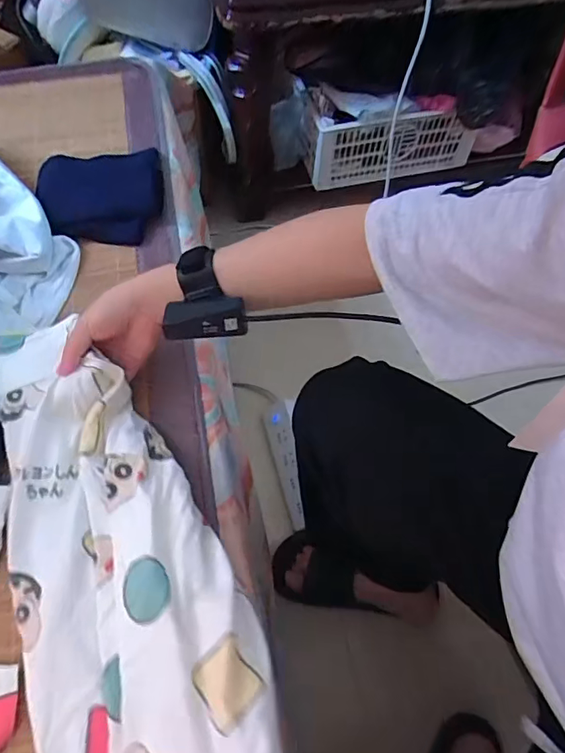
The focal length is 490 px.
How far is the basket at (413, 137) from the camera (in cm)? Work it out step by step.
Endpoints: (307, 136), (472, 149)
Physical size ≈ 36.6 cm
Apparent size = √((472 − 307)² + (149 − 136)²) = 166 px
Distance = focal length × physical size / apparent size = 490 × 36.6 / 166 = 108.0 cm
